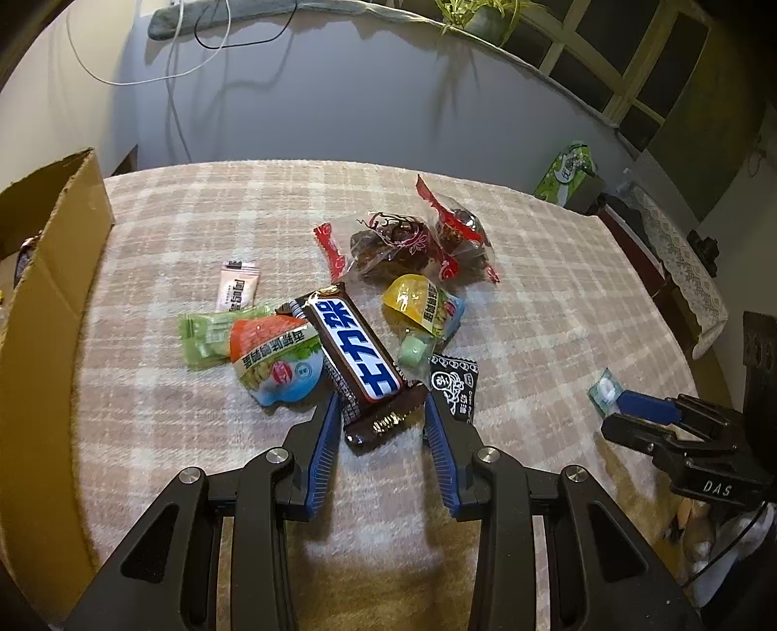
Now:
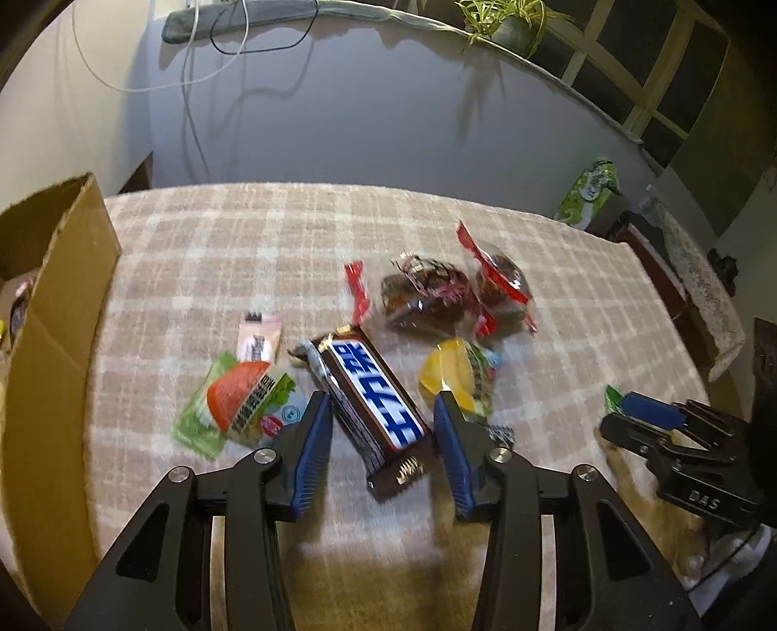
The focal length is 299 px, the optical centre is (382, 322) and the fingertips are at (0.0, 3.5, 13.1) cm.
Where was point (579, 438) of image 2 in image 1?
[547, 379]
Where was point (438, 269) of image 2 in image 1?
[402, 222]
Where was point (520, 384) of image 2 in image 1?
[483, 325]
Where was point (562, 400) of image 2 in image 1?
[527, 343]
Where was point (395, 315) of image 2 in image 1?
[367, 268]
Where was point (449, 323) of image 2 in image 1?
[416, 270]
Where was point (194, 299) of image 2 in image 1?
[182, 254]
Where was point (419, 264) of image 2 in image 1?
[384, 220]
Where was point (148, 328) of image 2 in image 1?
[139, 281]
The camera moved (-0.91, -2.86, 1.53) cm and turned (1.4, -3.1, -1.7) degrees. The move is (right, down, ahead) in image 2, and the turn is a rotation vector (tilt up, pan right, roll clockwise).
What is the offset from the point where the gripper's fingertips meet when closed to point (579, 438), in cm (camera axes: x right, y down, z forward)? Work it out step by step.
Match in image 1: (547, 379)
Lens distortion: too large to triangulate
Depth by eye ~ 15.0 cm
Right of the camera ~ 12.5 cm
Down from the camera ~ 7.4 cm
From the fingertips = (right, down, depth) - fingertips = (12.5, 7.4, 15.0) - (0.0, 3.5, 13.1) = (12.5, 3.9, 1.9) cm
If I closed now, would that point be between the fingertips? no
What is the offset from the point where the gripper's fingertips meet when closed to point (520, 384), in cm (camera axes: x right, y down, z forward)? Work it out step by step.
Match in image 1: (483, 325)
Lens distortion: too large to triangulate
Depth by eye ~ 16.3 cm
Right of the camera ~ 8.2 cm
Down from the camera ~ 3.7 cm
From the fingertips = (right, down, depth) - fingertips = (8.2, 3.7, 16.3) - (0.0, 3.5, 13.1) = (8.2, 0.2, 3.2) cm
If I closed now, would that point be between the fingertips? no
